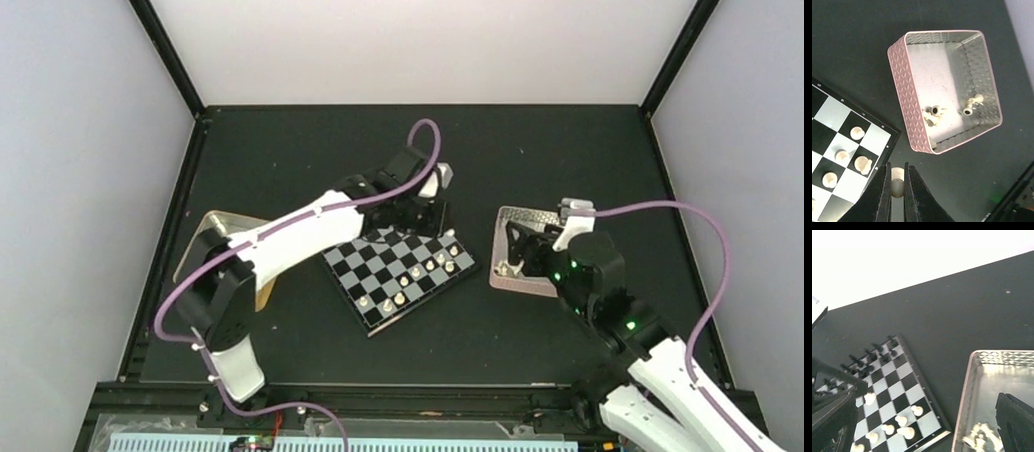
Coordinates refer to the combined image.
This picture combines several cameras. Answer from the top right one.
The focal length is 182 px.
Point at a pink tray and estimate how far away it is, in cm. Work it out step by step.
Location: (901, 88)
Endpoints: (932, 31), (960, 144)
Size in the image = √((960 - 932)² + (144 - 31)²) = 116 px
Actual size ≈ 17.5 cm
Depth = focal length × actual size / size in the image = 182 × 17.5 / 116 = 27.5 cm
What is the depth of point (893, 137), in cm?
25.2
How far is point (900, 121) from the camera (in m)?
0.277
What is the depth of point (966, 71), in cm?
35.3
